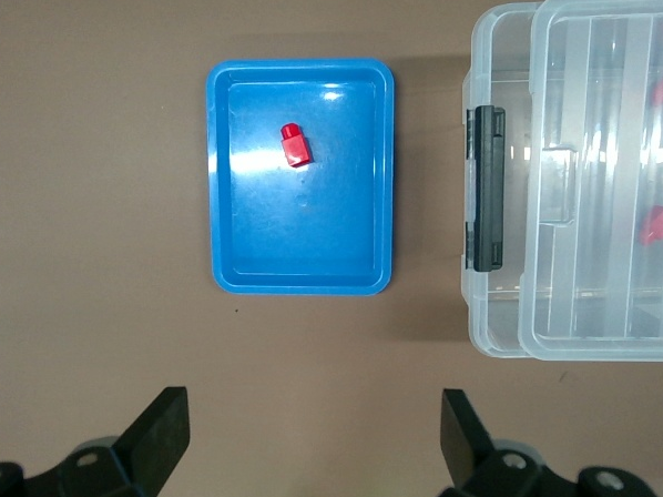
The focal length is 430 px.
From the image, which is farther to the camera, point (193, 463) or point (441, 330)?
point (193, 463)

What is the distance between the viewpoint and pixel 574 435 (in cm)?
66.2

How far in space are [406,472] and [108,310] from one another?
543 mm

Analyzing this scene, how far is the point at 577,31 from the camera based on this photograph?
1.519 ft

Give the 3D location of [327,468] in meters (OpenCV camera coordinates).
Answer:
(-0.006, 0.359, 0.695)

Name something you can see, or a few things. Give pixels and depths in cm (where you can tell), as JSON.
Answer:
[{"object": "clear box", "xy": [487, 326]}, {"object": "black clip handle", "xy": [490, 186], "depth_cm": 44.8}, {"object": "blue tray", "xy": [222, 181], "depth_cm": 63.3}]

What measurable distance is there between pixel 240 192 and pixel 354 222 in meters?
0.176

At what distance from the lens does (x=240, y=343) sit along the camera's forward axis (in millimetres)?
676

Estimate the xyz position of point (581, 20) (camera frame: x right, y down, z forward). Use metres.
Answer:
(0.270, -0.246, 0.456)

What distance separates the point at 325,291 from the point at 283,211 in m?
0.135

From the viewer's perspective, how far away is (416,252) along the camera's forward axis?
2.105ft

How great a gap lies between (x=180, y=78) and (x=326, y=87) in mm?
215

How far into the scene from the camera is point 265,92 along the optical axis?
0.625 m

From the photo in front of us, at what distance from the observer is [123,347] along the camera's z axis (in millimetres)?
690

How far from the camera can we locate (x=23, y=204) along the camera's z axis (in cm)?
66.9

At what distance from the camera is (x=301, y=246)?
0.652 m

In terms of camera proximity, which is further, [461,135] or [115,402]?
[115,402]

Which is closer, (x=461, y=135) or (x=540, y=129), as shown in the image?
(x=540, y=129)
